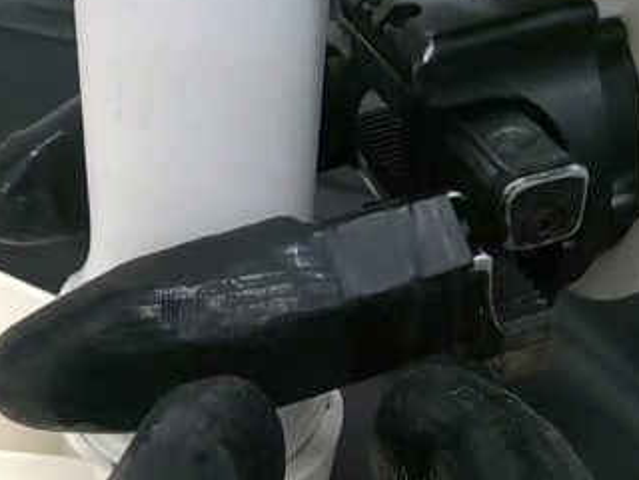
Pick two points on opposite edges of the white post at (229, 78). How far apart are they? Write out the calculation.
Physical size ≈ 3.4 cm
Opposite edges: (80, 78), (322, 78)
Size in pixels = 322 - 80 = 242 px
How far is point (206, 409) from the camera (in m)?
0.090
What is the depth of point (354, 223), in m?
0.106
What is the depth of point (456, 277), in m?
0.105
